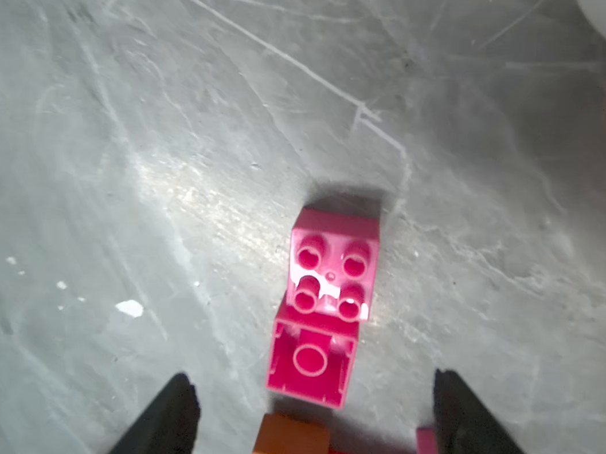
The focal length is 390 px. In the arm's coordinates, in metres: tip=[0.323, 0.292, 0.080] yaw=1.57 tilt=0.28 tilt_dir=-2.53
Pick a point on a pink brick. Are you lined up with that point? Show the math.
Pink brick: pixel (313, 350)
Going straight down, the gripper lands at: (334, 293)
Gap right in the image ≈ -0.008 m
Gap up in the image ≈ -0.027 m
Image right, in the arm's axes = (cos(yaw), sin(yaw)) = (cos(1.57), sin(1.57)) = (0.001, 1.000)
Image up, in the arm's axes = (-sin(yaw), cos(yaw)) = (-1.000, 0.001)
Move = gap right × image right + gap up × image up = -0.008 × (0.001, 1.000) + (-0.027) × (-1.000, 0.001) = (0.027, -0.008) m
Target = tip + move = (0.323, 0.292) + (0.027, -0.008) = (0.350, 0.284) m
Distance to move = √(0.027² + (-0.008)²) = 0.028 m
Lined up (within 0.02 m)? 0.028 ≥ 0.02, so no
